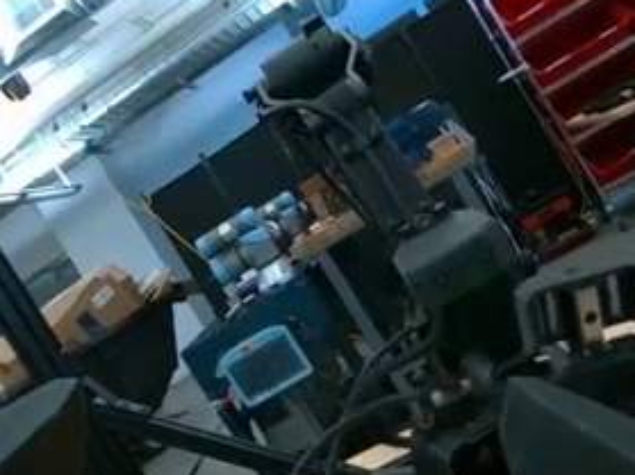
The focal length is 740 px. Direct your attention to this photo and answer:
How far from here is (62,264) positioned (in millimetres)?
5207

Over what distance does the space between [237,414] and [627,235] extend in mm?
2386

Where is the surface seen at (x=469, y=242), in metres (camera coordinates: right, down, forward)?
(0.078, 0.003, 0.401)

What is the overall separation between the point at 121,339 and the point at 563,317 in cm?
506.3

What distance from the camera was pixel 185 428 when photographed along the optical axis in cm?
69.2

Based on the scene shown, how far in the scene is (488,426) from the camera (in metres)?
0.35

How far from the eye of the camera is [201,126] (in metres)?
5.21

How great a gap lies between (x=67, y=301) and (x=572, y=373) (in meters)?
5.23

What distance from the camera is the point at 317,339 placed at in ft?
9.14

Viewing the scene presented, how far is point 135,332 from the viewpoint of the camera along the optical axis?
5158mm

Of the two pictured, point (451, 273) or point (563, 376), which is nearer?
point (563, 376)

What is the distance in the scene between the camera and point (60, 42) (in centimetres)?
472.4

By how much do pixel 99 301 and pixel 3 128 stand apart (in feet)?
4.54

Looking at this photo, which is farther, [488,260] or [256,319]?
[256,319]

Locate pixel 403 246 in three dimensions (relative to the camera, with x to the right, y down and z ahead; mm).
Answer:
(49, 6, 444)

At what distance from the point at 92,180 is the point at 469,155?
10.951 feet

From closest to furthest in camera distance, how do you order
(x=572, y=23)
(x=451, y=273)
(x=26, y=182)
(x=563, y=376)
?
(x=563, y=376) < (x=451, y=273) < (x=572, y=23) < (x=26, y=182)

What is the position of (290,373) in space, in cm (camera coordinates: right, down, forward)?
(-10.7, 50.7, 271.0)

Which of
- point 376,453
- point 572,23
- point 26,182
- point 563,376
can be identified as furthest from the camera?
point 26,182

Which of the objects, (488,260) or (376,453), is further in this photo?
(376,453)

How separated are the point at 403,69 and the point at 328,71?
400.9cm

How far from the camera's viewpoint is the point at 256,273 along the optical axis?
2833mm

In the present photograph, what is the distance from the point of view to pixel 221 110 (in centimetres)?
518.3
